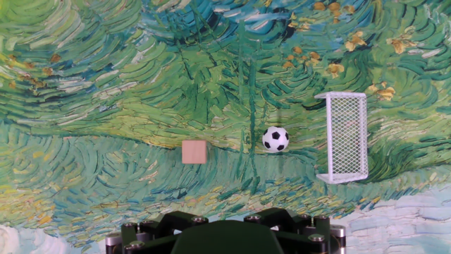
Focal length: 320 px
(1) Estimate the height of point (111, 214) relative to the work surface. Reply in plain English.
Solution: Relative to the work surface, the height of point (111, 214) is 0.0 cm.
